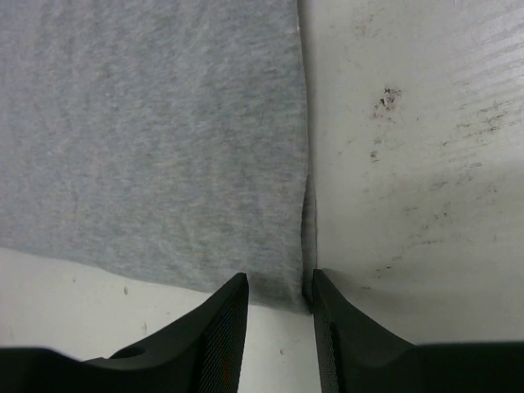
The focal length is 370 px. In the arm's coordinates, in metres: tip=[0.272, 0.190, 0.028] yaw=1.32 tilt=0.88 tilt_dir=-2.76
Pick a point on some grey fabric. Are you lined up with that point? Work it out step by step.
Grey fabric: pixel (148, 141)
Where the gripper would land, going straight down: (291, 273)
Gap right in the image ≈ -0.088 m
Gap up in the image ≈ 0.057 m
Image right, in the arm's axes = (cos(yaw), sin(yaw)) = (cos(1.32), sin(1.32)) = (0.248, 0.969)
Image up, in the arm's axes = (-sin(yaw), cos(yaw)) = (-0.969, 0.248)
Move = gap right * image right + gap up * image up = -0.088 * (0.248, 0.969) + 0.057 * (-0.969, 0.248) = (-0.077, -0.071) m
New position = tip + move = (0.272, 0.190) + (-0.077, -0.071) = (0.195, 0.119) m
Length of the move = sqrt((-0.077)^2 + (-0.071)^2) = 0.105 m
Lined up (within 0.02 m)? 0.105 >= 0.02, so no
